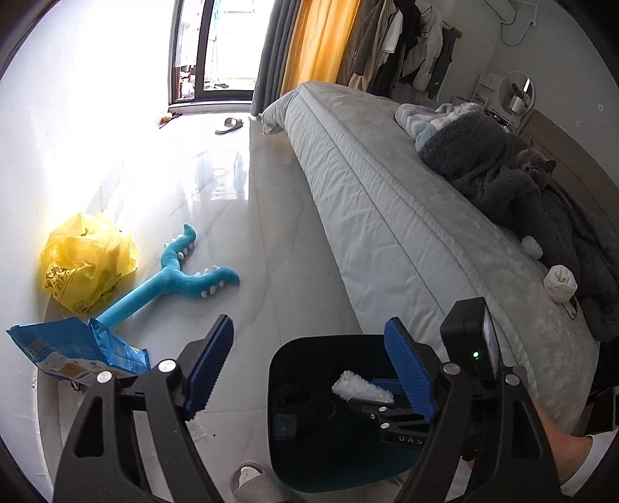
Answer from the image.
what is distance between the surface at (328, 400) and the surface at (326, 400)
I need it in millimeters.
=> 5
Is the distance from the camera to the surface at (460, 285) greater than the distance to the surface at (272, 180)?
=> No.
As seen in the photo, which lies farther from the camera: the surface at (326, 400) or the surface at (453, 341)?
=> surface at (326, 400)
Would the surface at (132, 313) be farther from the viewpoint than the surface at (275, 236)?
=> No.
How far away from the viewer does the surface at (328, 400) sit (millimeters)?
=> 465
What's the straight distance from the surface at (132, 313) over to the surface at (460, 285) (millimeters)?
=> 707
Find the distance between the surface at (272, 180) and the surface at (275, 236). I need it in millimeters.
=> 354
